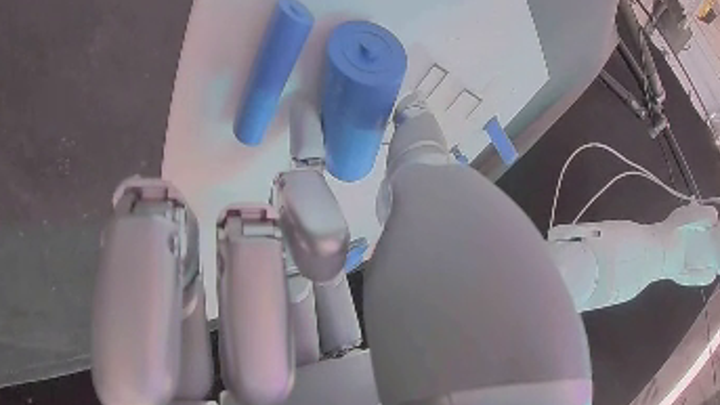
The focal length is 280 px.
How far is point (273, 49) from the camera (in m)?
0.09
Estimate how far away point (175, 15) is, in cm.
7.5
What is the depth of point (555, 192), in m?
0.69
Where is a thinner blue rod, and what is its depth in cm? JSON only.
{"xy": [271, 68], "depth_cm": 9.2}
